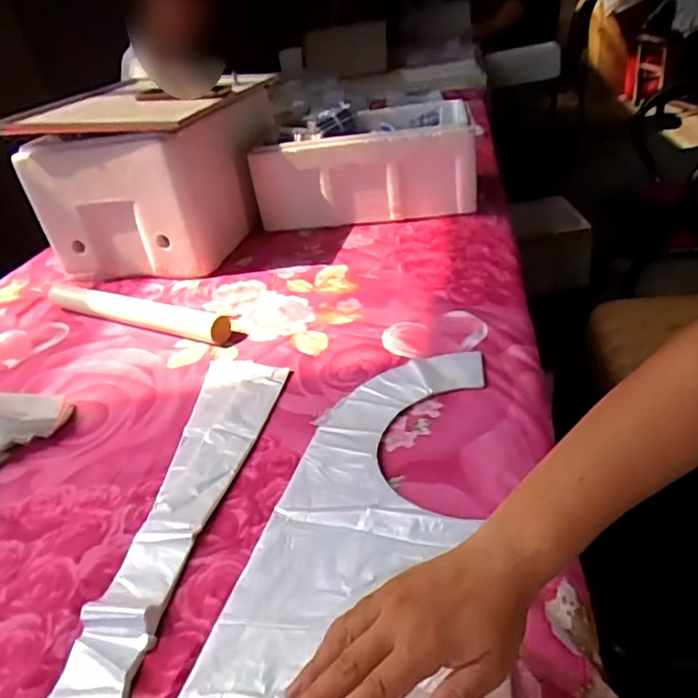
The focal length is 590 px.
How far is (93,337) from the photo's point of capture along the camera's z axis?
0.838m

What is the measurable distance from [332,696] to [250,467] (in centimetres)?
28.1

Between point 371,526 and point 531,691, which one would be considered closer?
point 531,691

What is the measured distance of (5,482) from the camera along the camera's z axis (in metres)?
0.599

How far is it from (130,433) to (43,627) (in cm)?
23.0

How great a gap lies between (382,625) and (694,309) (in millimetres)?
856

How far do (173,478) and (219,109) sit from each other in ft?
1.883

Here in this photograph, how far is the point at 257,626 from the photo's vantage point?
1.384 ft

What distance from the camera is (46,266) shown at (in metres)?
1.070

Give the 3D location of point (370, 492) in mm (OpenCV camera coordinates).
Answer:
(19, 125, 514)

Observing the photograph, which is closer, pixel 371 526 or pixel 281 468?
pixel 371 526

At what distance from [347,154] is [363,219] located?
123 mm

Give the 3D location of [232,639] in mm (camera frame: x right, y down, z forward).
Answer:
(-82, 205, 416)

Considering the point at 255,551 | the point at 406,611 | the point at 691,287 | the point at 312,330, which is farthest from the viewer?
the point at 691,287

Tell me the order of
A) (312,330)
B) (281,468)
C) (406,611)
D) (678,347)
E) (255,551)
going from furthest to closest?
(312,330) > (281,468) > (255,551) > (678,347) > (406,611)

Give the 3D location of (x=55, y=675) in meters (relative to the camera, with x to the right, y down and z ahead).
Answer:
(-0.207, 0.230, 0.416)

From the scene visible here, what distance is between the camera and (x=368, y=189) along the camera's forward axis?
3.297 feet

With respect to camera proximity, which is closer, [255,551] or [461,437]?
[255,551]

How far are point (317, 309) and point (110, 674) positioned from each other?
0.512m

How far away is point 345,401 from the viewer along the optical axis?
2.068 feet

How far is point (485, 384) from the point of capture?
2.051 ft

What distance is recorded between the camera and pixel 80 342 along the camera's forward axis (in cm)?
83.2

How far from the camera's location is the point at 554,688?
36.5cm
